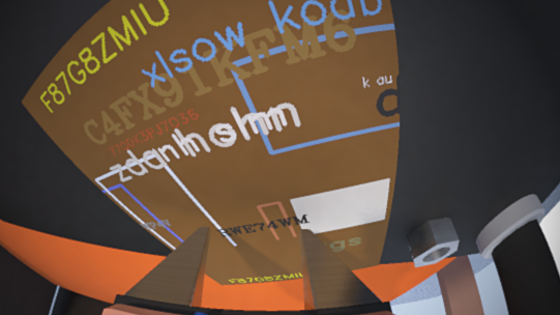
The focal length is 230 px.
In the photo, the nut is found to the right of the gripper.
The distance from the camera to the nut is 5 inches.
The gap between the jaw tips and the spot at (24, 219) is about 11 inches.
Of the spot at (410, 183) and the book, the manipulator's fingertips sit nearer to the book.
